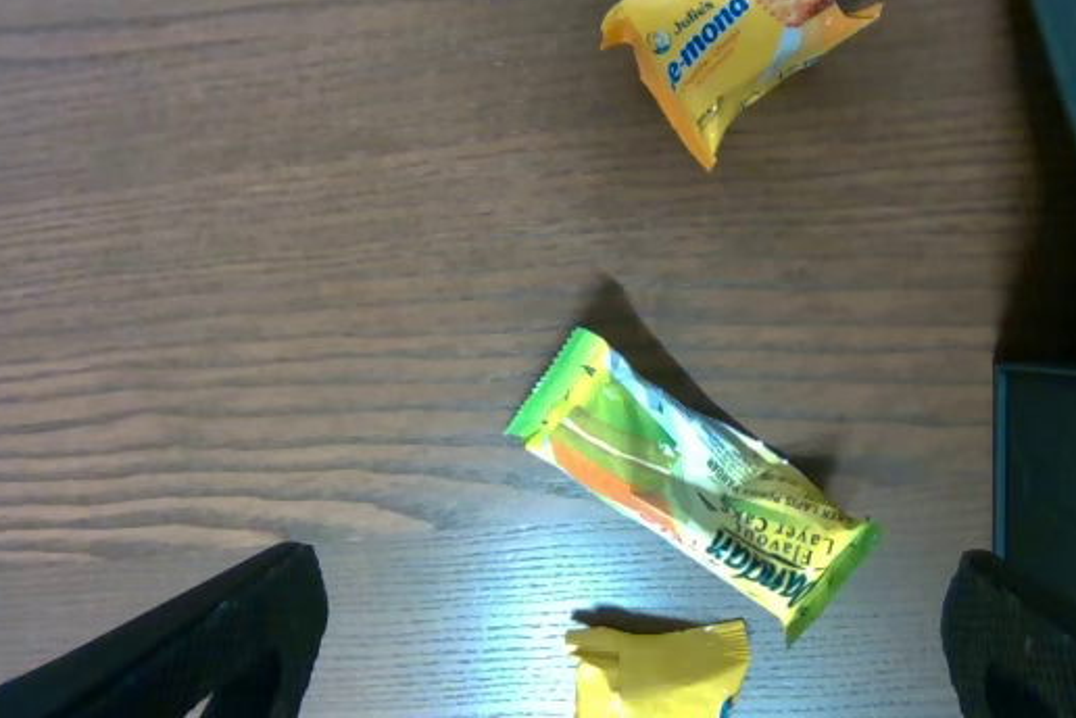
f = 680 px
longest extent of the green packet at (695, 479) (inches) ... 5
